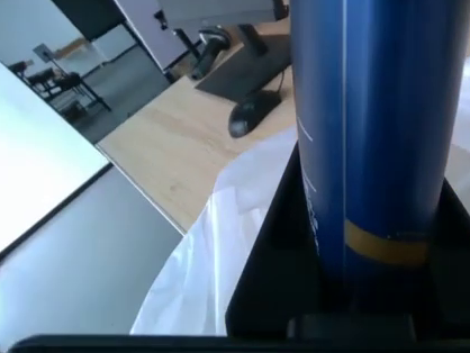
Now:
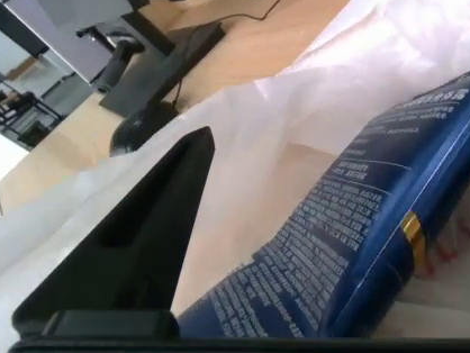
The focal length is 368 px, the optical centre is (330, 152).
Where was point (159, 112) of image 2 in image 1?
[263, 98]
